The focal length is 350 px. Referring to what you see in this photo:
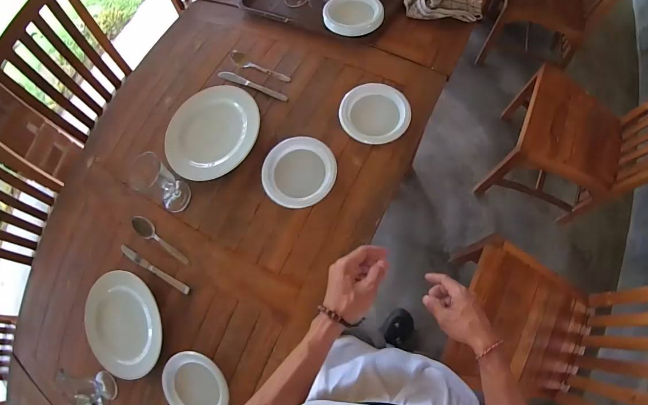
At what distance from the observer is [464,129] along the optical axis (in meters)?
1.459

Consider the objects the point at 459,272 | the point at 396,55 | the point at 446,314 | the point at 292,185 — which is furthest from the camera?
the point at 459,272

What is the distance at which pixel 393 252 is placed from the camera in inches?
52.38

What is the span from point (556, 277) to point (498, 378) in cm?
63.0

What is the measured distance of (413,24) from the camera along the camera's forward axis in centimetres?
78.8

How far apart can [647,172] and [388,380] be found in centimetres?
97.3

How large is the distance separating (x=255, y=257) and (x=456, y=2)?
0.762 meters

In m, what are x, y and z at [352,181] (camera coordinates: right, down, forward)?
(0.056, -0.040, 0.684)

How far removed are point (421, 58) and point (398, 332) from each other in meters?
0.950

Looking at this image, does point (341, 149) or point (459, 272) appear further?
point (459, 272)

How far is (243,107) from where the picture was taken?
2.376ft

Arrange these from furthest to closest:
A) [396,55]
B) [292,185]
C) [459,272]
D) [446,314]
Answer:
[459,272] → [396,55] → [292,185] → [446,314]

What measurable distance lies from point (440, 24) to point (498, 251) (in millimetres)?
638

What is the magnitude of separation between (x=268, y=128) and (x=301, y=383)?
50.7cm

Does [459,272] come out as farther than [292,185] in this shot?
Yes

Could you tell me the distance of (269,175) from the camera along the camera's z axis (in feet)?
2.277

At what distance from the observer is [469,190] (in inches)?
55.17

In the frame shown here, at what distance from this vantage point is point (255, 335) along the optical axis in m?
0.617

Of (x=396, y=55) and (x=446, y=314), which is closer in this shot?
(x=446, y=314)

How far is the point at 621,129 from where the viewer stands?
3.065ft

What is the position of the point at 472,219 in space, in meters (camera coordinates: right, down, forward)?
(0.616, 0.069, 1.373)

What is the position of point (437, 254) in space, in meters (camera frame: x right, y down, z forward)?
(0.441, 0.206, 1.318)

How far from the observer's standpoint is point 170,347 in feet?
2.038
